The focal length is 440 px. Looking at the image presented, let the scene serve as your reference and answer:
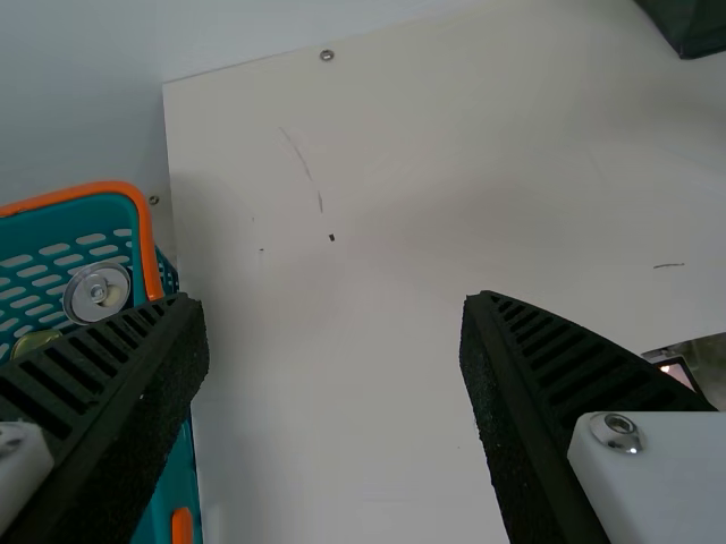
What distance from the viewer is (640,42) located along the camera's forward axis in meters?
0.418

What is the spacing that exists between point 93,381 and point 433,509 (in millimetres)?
253

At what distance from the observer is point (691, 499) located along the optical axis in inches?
2.28

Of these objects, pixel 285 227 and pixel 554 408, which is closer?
pixel 554 408

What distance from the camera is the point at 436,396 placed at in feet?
0.996

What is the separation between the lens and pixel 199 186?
1.286ft

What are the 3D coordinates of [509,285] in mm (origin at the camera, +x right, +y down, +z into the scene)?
(110, 15, 332)

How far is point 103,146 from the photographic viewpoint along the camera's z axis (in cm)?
49.2

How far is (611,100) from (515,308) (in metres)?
0.375

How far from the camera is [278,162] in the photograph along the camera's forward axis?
395 mm

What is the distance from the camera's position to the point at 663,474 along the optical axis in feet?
0.201

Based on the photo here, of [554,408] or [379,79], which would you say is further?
[379,79]

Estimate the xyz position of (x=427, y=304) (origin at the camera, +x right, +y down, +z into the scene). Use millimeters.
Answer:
(48, 29, 331)

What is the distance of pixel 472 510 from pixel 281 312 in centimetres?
18.6

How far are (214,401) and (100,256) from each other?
19.3 centimetres

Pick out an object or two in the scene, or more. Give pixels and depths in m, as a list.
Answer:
- silver can (98, 292): 0.343 m

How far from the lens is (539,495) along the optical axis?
0.223 ft

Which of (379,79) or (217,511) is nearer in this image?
(217,511)
